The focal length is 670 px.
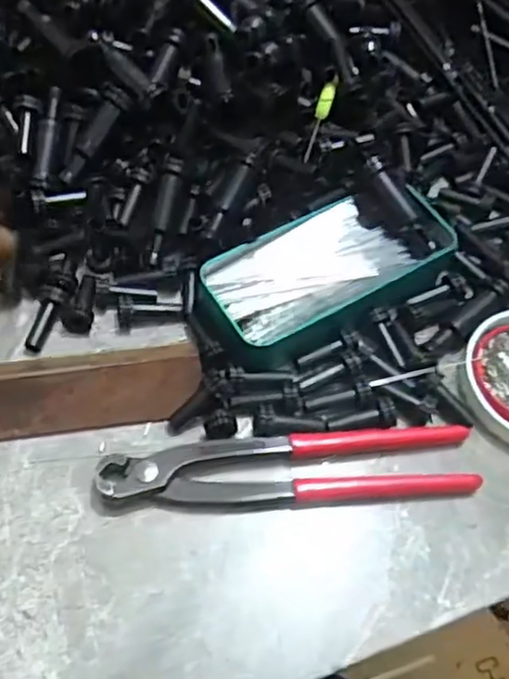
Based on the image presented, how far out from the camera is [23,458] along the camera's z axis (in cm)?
35.1

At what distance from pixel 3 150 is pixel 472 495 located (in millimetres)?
351

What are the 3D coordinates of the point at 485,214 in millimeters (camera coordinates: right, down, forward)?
(160, -86, 477)

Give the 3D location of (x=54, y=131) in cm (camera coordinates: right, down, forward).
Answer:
(-12.9, -13.4, 43.3)

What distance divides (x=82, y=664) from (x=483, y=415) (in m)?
0.251

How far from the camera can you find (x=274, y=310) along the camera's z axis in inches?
15.25

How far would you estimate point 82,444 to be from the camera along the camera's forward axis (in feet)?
1.181

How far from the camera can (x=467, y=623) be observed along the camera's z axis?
1.066 metres

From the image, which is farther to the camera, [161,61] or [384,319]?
[161,61]

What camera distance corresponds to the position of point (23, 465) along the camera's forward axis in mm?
349

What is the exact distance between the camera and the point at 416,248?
41.7 cm

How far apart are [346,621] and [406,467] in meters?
0.092

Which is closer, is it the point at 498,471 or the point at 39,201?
the point at 498,471

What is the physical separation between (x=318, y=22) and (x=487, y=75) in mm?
136

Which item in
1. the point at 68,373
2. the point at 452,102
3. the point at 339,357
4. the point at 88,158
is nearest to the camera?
the point at 68,373

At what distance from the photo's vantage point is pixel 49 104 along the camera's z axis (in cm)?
43.4

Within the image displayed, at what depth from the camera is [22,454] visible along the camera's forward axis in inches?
13.89

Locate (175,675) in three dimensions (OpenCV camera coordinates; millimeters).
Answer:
(-36, 155, 299)

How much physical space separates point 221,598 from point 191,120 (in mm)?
296

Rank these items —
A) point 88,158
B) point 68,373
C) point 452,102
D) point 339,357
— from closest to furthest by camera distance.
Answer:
point 68,373 → point 339,357 → point 88,158 → point 452,102

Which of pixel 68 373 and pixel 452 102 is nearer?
pixel 68 373

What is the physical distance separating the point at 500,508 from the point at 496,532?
0.014m

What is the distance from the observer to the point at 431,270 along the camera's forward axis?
0.419 metres
